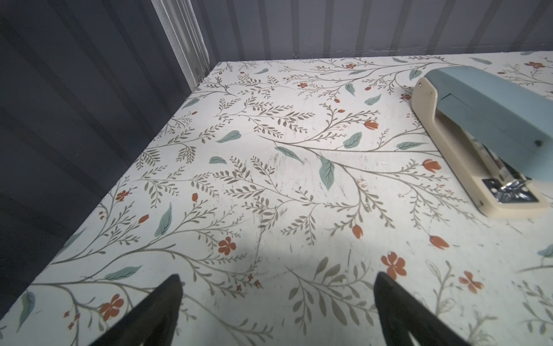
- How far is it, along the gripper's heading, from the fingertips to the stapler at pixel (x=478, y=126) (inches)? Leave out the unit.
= 3.5
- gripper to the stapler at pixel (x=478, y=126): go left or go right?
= right
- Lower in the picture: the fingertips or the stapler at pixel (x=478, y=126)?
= the fingertips
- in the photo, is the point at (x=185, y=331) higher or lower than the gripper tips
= lower
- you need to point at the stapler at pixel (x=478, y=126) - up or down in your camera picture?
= up
